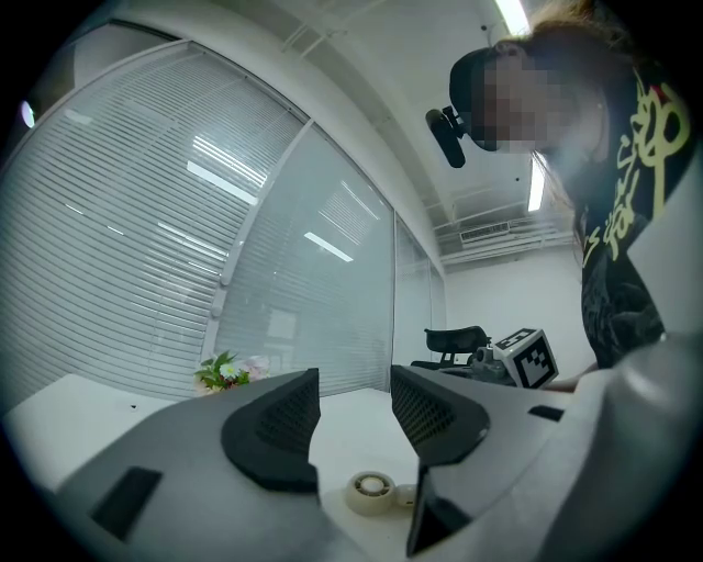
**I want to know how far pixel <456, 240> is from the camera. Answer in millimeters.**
3314

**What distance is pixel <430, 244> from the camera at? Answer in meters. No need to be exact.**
2.70

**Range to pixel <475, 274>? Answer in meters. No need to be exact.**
3.00

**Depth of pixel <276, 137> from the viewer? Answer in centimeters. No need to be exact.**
66

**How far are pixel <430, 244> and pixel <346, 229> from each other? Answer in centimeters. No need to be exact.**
223

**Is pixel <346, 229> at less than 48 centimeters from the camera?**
no

